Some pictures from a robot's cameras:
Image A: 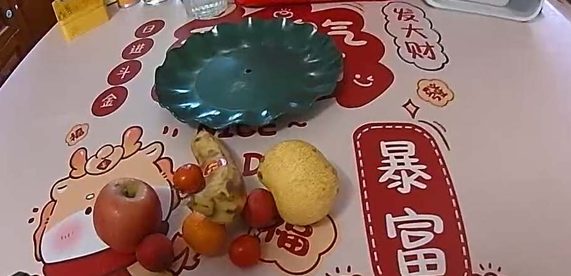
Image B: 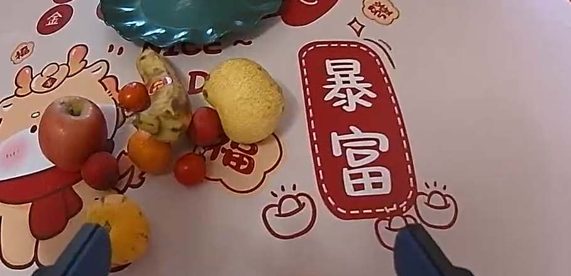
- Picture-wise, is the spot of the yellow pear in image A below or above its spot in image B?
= below
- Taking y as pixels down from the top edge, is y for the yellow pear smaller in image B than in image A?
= yes
